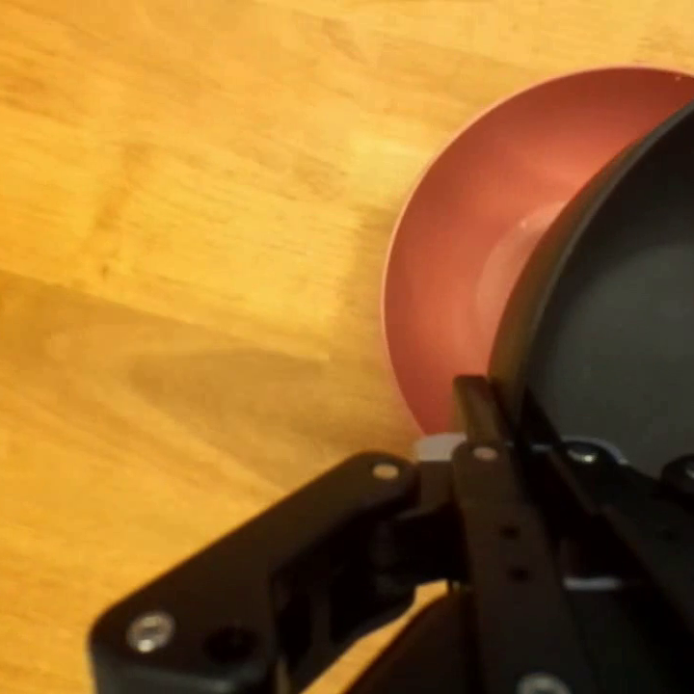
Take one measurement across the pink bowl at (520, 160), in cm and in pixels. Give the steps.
Actual size ≈ 13.6 cm
Edge pixels: (390, 359), (615, 67)
Size in pixels = √((615 − 390)² + (359 − 67)²) = 369 px
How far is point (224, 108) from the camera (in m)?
0.334
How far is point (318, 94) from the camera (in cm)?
32.9
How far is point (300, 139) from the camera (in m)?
0.332
